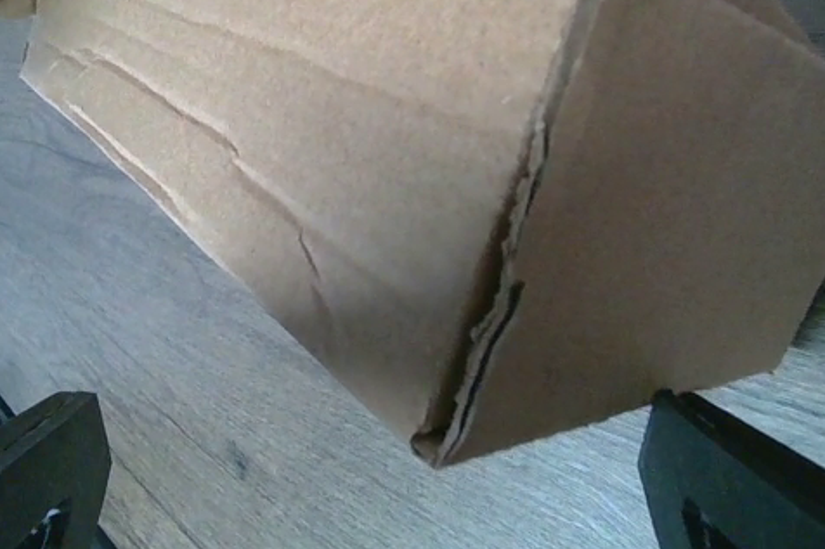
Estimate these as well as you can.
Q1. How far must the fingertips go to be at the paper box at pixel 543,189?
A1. roughly 4.9 centimetres

